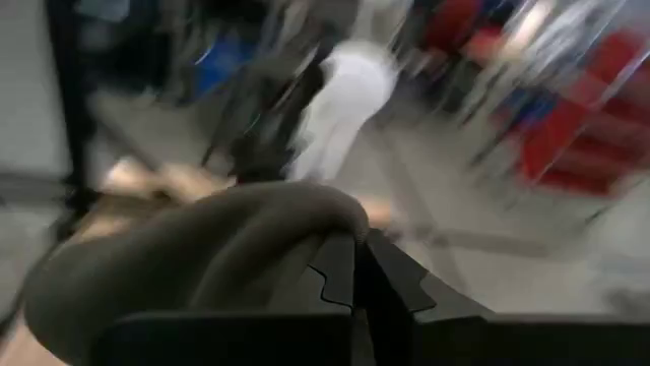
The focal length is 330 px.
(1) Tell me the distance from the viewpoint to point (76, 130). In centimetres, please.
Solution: about 56.8 cm
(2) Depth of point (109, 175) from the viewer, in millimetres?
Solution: about 768 mm
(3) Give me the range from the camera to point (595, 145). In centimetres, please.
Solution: about 254.5 cm
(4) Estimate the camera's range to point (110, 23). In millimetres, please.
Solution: about 2151 mm
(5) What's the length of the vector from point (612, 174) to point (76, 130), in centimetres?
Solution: about 356.7 cm
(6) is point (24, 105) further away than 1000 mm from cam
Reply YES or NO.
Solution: YES
